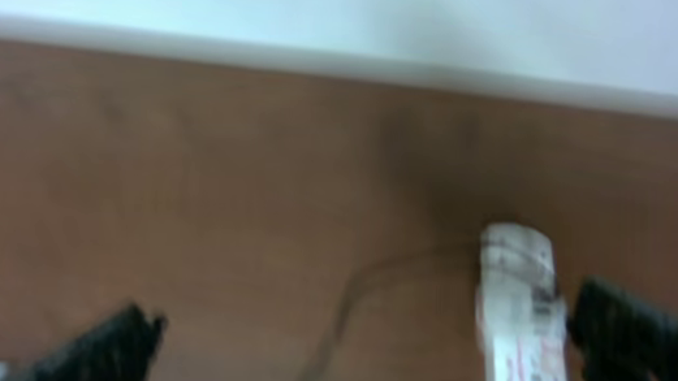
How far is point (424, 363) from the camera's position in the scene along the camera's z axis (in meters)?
0.388

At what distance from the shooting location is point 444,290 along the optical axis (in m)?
0.415

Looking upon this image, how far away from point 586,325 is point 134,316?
0.304 feet

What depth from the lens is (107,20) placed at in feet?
1.737

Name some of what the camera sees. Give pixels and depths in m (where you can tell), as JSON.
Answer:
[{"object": "cable", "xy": [337, 319]}, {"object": "socket", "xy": [519, 324], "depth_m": 0.348}]

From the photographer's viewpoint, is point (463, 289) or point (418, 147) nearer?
point (463, 289)

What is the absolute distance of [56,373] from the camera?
0.228ft

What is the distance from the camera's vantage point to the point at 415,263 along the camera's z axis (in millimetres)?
425

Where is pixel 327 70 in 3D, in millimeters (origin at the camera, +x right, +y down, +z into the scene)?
(-14, -149, 520)

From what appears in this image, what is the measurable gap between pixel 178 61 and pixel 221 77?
6.1cm

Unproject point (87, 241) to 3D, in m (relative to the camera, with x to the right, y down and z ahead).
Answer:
(-0.251, 0.050, 0.425)

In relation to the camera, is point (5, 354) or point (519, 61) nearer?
point (5, 354)

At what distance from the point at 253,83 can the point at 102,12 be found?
0.701 ft

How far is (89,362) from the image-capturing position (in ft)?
0.253

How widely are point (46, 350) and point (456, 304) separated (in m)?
0.377

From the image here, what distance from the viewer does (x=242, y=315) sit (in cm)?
40.1

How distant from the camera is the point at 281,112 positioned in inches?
19.45
